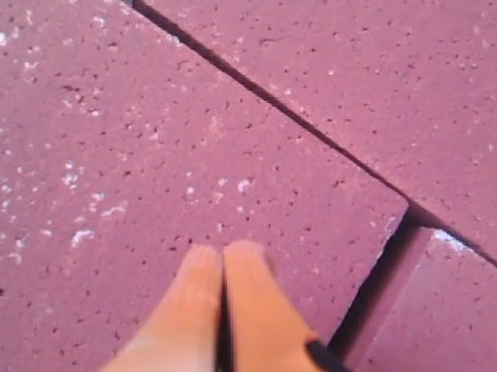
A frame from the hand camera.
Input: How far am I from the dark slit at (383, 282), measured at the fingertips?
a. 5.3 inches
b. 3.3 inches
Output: b
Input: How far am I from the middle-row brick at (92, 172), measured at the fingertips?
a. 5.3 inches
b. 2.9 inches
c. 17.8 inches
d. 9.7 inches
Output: b
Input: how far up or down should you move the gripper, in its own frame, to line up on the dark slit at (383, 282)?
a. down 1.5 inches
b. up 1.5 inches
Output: a
